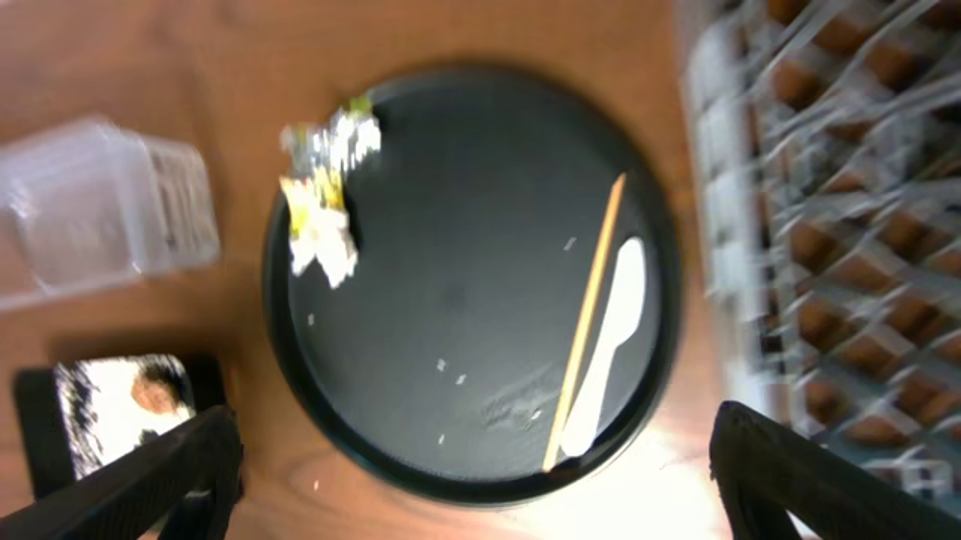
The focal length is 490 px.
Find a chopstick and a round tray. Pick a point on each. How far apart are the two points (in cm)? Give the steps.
Chopstick: at (598, 264), depth ≈ 37.0 cm
Round tray: at (422, 351), depth ≈ 42.7 cm
Difference across the image ≈ 15.9 cm
Depth difference = 42.7 − 37.0 = 5.7 cm
Distance = √(difference across the image² + depth difference²) = √(15.9² + 5.7²) = 16.9 cm
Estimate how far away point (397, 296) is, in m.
0.429
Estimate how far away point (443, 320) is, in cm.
41.8
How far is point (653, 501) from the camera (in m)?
0.384
